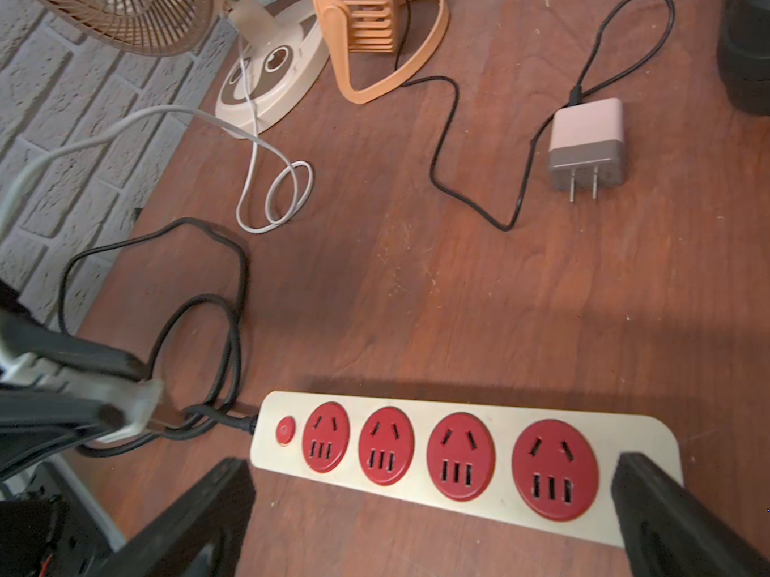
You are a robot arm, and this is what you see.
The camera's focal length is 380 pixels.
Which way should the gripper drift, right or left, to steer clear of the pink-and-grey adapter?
left
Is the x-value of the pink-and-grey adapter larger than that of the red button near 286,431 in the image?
yes
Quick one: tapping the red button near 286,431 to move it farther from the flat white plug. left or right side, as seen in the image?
left
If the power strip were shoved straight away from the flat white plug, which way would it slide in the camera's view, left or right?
right
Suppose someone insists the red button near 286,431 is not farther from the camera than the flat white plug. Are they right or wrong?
wrong
